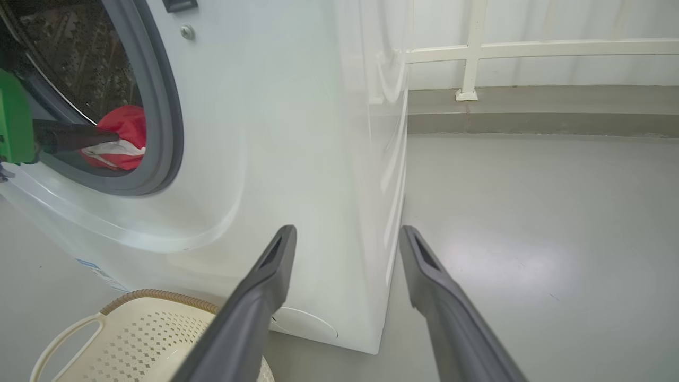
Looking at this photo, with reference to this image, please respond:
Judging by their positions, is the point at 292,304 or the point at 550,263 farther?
the point at 550,263

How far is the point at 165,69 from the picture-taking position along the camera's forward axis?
0.175m

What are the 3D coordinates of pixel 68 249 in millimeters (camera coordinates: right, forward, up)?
(-479, 438, -104)

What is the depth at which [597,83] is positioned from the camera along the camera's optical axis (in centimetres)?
84.0

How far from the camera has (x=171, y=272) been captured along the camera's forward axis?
1.170ft

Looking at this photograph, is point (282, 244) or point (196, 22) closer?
point (282, 244)

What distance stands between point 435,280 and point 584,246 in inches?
23.70

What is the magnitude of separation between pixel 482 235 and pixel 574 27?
738mm

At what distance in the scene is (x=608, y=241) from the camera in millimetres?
473

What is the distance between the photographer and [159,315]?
0.390 metres

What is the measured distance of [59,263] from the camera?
67.0 centimetres

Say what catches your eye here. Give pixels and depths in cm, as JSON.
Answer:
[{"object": "washing machine", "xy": [296, 132], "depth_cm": 15.4}]

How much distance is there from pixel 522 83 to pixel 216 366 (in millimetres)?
1174

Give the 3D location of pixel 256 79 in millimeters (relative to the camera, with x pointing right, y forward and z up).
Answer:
(-44, 139, 60)

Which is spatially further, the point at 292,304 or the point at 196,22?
the point at 292,304

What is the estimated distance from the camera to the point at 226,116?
0.599 feet

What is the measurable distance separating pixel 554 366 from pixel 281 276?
460 mm

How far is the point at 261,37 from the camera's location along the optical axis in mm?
124
